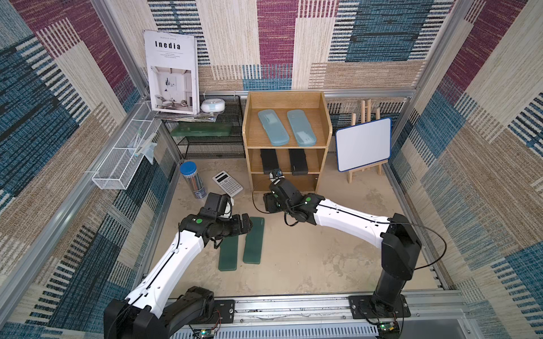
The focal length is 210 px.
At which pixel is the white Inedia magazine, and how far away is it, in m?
(173, 58), 0.772 m
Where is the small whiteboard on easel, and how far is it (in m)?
(358, 146), 1.005 m
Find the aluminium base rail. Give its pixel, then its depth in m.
(435, 315), 0.751 m
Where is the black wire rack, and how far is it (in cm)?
(189, 147), 118.3 cm
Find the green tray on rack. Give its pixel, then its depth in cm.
(182, 128), 100.9 cm
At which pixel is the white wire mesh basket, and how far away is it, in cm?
(117, 170), 71.9 cm
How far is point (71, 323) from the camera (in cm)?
59.5
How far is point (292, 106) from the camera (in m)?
0.960
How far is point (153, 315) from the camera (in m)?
0.385
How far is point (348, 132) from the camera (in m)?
0.983
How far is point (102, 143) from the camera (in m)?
0.721
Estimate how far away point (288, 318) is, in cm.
74.2
